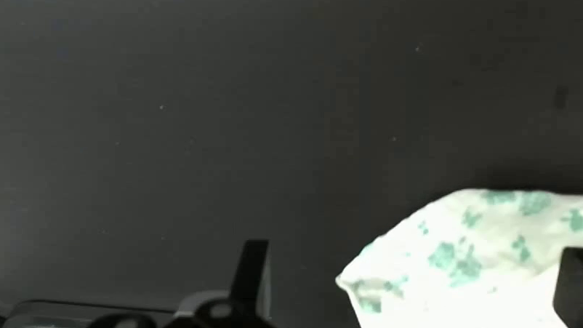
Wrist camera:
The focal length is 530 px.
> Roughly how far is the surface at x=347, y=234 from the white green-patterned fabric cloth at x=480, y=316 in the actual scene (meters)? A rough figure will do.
0.07
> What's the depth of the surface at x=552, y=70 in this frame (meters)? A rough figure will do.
0.18
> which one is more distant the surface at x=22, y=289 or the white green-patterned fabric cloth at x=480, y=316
surface at x=22, y=289
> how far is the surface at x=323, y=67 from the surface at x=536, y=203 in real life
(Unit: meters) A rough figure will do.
0.10
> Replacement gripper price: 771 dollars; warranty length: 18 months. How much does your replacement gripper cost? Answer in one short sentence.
The replacement gripper costs 771 dollars.
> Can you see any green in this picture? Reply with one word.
Yes
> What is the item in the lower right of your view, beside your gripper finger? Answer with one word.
Cloth
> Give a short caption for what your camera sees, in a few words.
Patterned cloth on a dark surface
